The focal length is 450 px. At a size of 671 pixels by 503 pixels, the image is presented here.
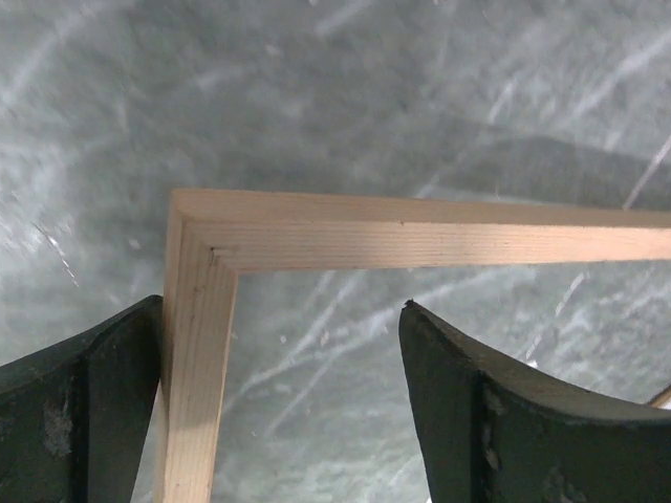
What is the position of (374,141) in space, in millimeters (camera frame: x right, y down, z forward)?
(15, -43, 178)

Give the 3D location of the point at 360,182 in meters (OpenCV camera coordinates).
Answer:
(0.010, -0.028, 0.184)

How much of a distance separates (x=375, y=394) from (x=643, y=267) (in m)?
0.176

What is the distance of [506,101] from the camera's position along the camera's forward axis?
0.192 m

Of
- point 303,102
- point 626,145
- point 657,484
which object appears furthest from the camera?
point 626,145

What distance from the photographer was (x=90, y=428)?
0.283ft

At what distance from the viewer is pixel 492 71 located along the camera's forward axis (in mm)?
183

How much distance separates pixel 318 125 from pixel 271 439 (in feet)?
0.522

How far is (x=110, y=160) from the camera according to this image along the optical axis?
145 mm

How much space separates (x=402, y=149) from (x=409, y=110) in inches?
0.60

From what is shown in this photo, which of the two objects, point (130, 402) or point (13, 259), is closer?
point (130, 402)

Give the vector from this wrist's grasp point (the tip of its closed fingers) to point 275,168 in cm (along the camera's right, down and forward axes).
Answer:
(-0.6, -4.9, 2.0)

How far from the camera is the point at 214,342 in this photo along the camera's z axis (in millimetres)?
122

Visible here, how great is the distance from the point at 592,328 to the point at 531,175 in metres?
0.129

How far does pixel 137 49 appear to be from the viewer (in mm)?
135

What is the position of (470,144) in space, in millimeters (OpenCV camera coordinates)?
(56, -45, 195)

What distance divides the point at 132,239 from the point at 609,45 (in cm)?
21.0

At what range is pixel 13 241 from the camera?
145mm

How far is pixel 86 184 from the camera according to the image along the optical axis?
0.478 ft

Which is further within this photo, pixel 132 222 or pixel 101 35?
pixel 132 222

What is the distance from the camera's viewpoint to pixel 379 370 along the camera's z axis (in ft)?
0.774

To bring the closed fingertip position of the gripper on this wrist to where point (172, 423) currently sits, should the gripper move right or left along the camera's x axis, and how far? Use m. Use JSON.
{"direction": "left", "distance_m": 0.030}

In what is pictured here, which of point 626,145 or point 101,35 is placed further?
point 626,145

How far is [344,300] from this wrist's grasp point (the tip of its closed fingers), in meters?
0.063

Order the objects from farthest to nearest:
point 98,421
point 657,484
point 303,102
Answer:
point 303,102 → point 98,421 → point 657,484

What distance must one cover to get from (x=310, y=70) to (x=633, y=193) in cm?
18.9

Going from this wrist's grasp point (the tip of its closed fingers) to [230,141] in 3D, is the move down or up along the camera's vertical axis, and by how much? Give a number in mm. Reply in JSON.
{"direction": "up", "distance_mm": 57}
